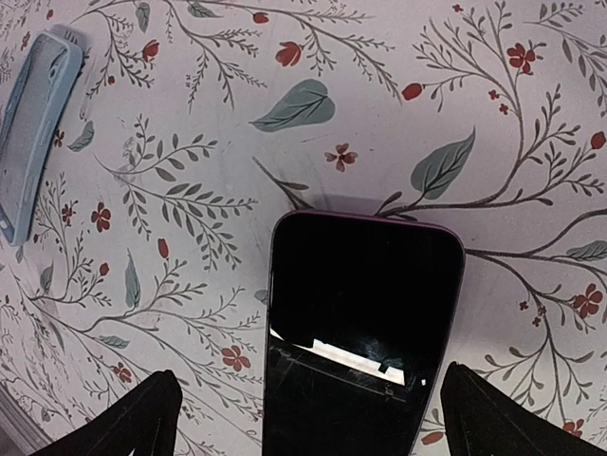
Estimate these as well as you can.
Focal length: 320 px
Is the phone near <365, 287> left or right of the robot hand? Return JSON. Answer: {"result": "right"}
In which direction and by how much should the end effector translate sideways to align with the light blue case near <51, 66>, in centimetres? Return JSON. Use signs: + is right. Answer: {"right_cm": -17.4}
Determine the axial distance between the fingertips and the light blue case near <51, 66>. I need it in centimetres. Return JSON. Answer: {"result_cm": 12.5}
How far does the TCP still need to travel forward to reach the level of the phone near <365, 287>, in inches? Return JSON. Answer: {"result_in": 1.2}
